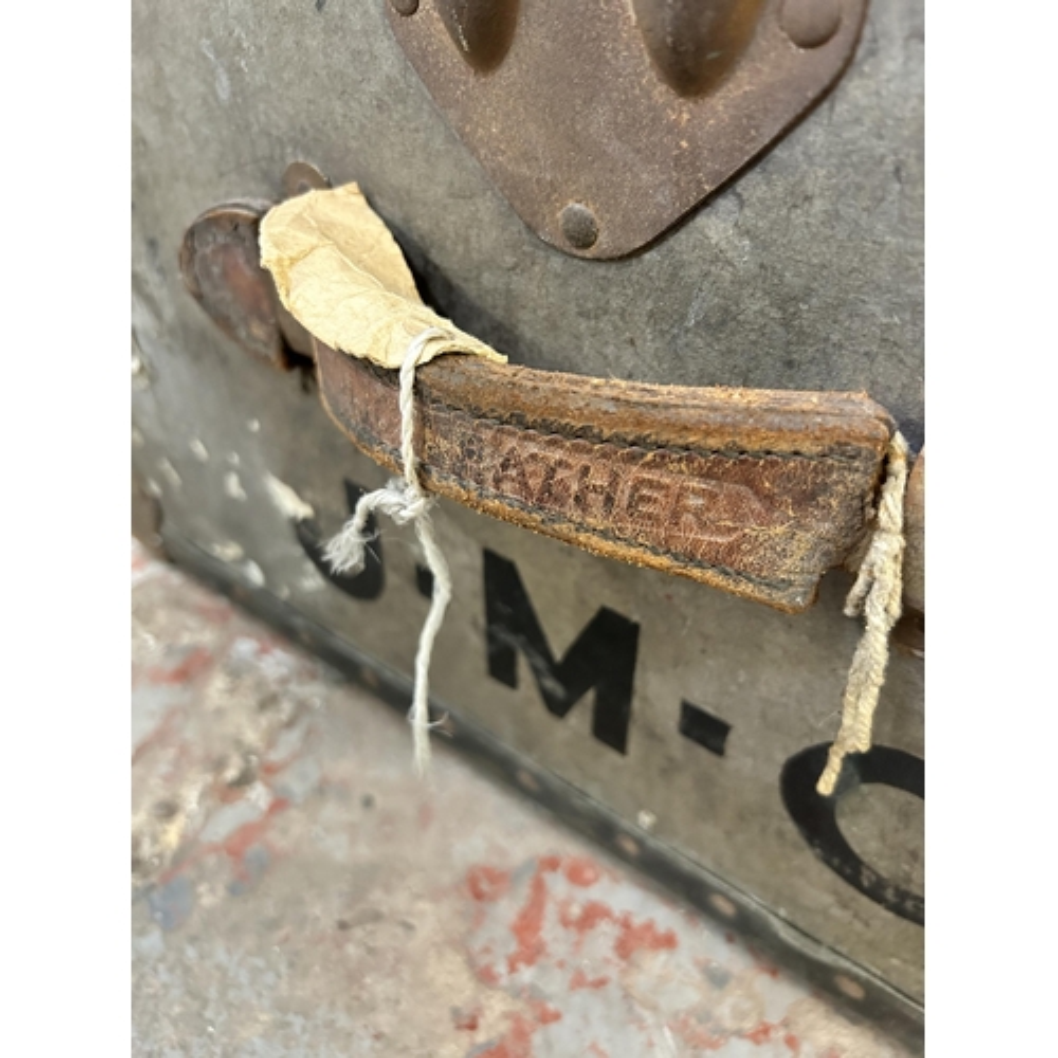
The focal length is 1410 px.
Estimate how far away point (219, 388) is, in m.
0.400
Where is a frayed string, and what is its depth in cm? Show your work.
Position in the image: (417, 515)
Edge pixels: (409, 345), (422, 773)
Apparent size = √((422 - 409)² + (773 - 345)²) = 428 px
True size ≈ 8.5 cm
Distance = focal length · true size / apparent size = 1410 · 8.5 / 428 = 28.0 cm
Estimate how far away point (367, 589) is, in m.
0.408
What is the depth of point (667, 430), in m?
0.242
